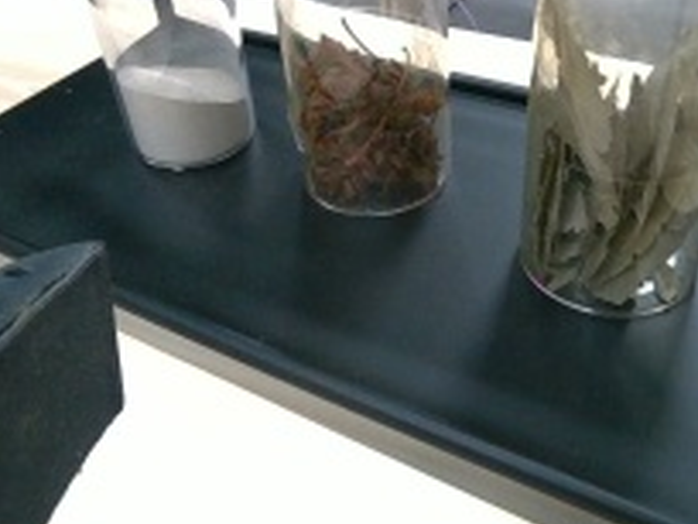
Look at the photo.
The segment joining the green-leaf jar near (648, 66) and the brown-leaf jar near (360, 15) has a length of 9.9 cm.
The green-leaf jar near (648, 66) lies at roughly 19.5 cm from the camera.
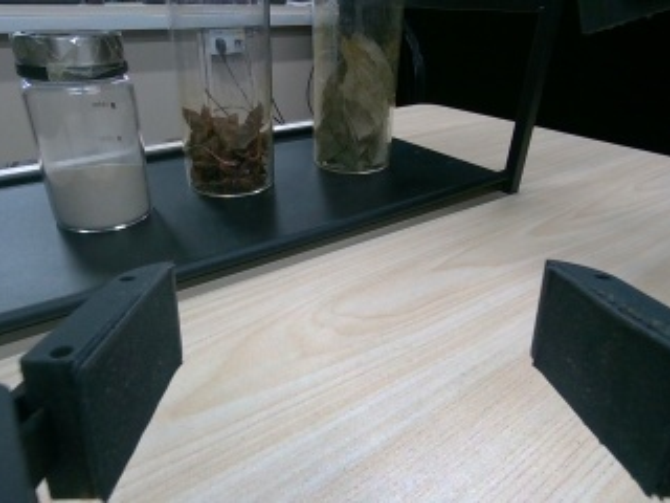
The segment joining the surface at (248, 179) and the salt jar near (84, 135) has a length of 10.8 cm.
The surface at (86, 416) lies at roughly 6.5 cm from the camera.
